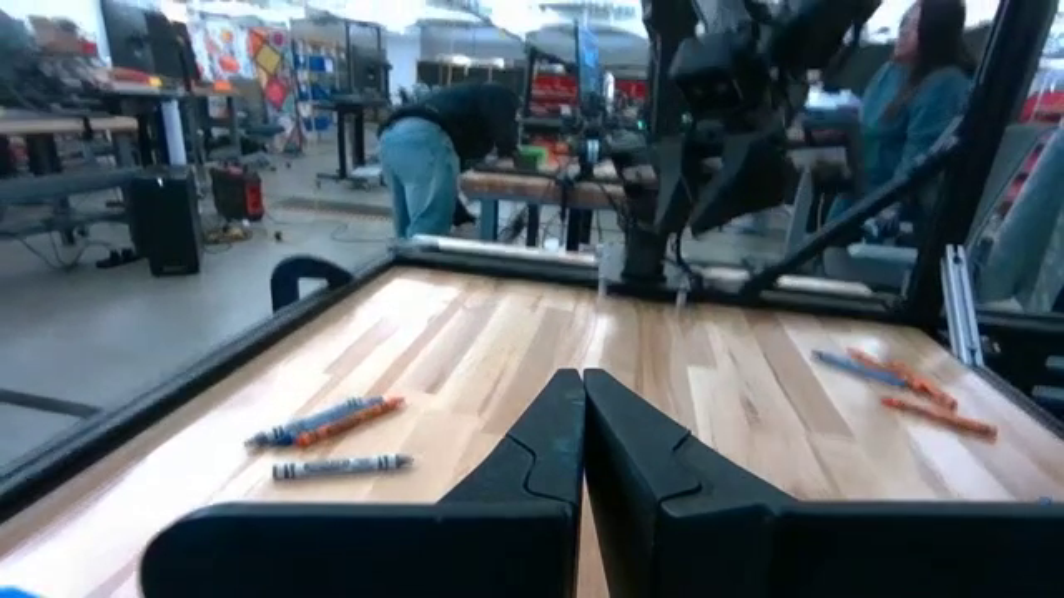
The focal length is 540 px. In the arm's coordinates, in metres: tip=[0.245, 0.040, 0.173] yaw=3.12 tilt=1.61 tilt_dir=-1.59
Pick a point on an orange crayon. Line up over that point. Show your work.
Orange crayon: pixel (334, 429)
Spot straight below the gripper: below the image
Gap right in the image ≈ -0.155 m
Gap up in the image ≈ 0.259 m
Image right, in the arm's axes = (cos(yaw), sin(yaw)) = (cos(3.12), sin(3.12)) = (-1.000, 0.022)
Image up, in the arm's axes = (-sin(yaw), cos(yaw)) = (-0.022, -1.000)
Move = gap right × image right + gap up × image up = -0.155 × (-1.000, 0.022) + 0.259 × (-0.022, -1.000) = (0.149, -0.262) m
Goal = tip + move = (0.245, 0.040) + (0.149, -0.262) = (0.394, -0.222) m
Distance to move = √(0.149² + (-0.262)²) = 0.301 m
Lined up already (within 0.02 m)? 0.301 ≥ 0.02, so no
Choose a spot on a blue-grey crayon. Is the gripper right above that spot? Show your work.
Blue-grey crayon: pixel (386, 462)
Spot straight below the gripper: below the image
Gap right in the image ≈ -0.106 m
Gap up in the image ≈ 0.224 m
Image right, in the arm's axes = (cos(yaw), sin(yaw)) = (cos(3.12), sin(3.12)) = (-1.000, 0.022)
Image up, in the arm's axes = (-sin(yaw), cos(yaw)) = (-0.022, -1.000)
Move = gap right × image right + gap up × image up = -0.106 × (-1.000, 0.022) + 0.224 × (-0.022, -1.000) = (0.101, -0.226) m
Goal = tip + move = (0.245, 0.040) + (0.101, -0.226) = (0.346, -0.186) m
Distance to move = √(0.101² + (-0.226)²) = 0.248 m
Lined up (within 0.02 m)? 0.248 ≥ 0.02, so no
